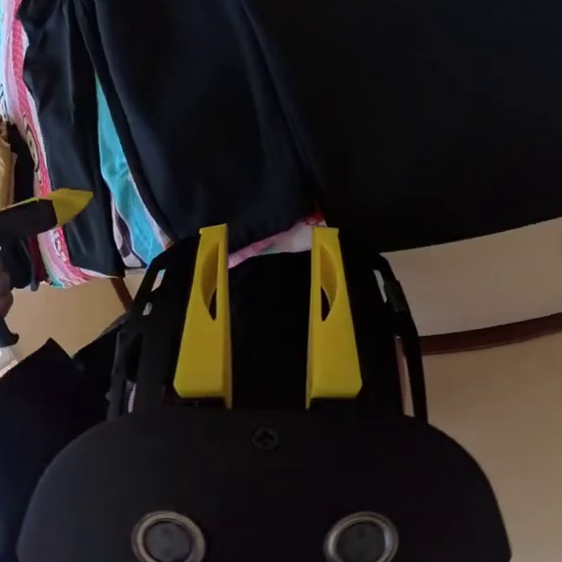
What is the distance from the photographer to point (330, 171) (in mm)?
150

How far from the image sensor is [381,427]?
0.173 ft

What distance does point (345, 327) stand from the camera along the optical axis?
7.9cm

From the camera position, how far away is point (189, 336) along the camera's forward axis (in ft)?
0.243

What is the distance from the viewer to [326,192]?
15.9cm

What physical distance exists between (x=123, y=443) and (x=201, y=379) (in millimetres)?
26

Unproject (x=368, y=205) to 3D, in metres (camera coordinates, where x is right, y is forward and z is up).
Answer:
(0.055, 0.154, 0.045)

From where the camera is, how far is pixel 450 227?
0.469ft

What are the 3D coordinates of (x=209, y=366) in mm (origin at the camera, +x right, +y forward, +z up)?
(-19, 68, -24)

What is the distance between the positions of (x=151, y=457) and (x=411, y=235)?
6.63 inches

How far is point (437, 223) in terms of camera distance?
144 millimetres

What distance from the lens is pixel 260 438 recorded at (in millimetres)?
52

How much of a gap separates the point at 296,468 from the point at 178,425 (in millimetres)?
26

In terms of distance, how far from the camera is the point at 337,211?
6.45 inches

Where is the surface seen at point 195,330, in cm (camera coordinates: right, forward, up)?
(-2.5, 7.6, -1.5)
